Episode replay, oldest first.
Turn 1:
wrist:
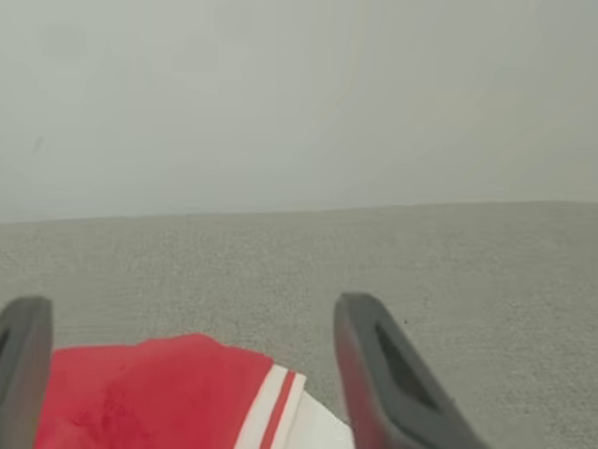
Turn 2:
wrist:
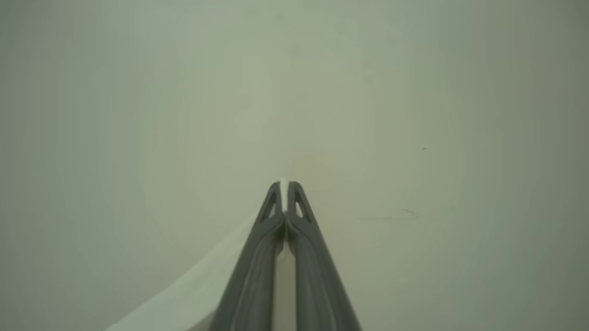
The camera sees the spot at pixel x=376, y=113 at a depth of 38.0cm.
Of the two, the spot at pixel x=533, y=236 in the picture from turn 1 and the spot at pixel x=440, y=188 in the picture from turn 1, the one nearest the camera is the spot at pixel x=533, y=236 in the picture from turn 1.
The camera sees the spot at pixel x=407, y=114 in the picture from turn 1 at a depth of 60.4cm.
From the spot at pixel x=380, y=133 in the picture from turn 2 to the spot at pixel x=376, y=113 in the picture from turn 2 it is 3.4cm.
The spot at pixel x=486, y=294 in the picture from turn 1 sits 38.5cm from the camera.
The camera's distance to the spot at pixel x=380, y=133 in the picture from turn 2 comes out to 37.9cm.
